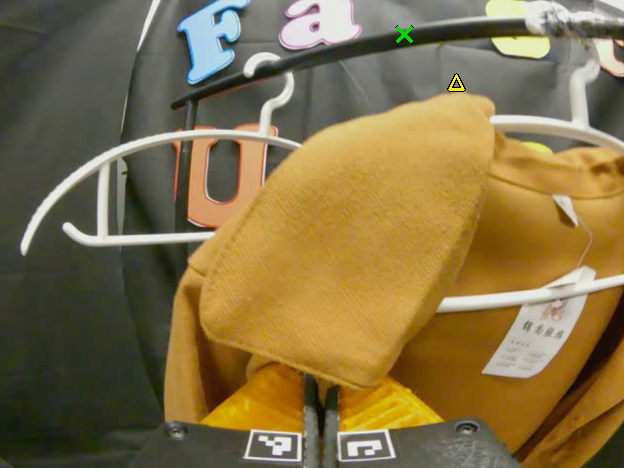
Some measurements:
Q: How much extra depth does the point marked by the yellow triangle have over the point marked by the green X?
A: About 42.6 cm
